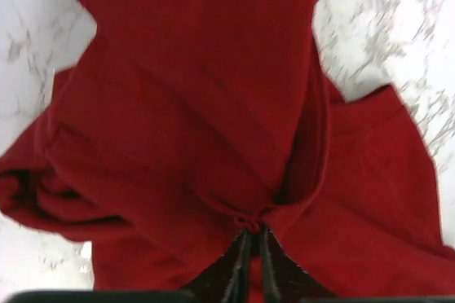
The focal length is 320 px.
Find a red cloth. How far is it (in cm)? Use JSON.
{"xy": [198, 124], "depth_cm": 15.6}
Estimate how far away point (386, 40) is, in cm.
22.5
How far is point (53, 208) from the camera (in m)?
0.16
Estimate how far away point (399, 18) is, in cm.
22.3
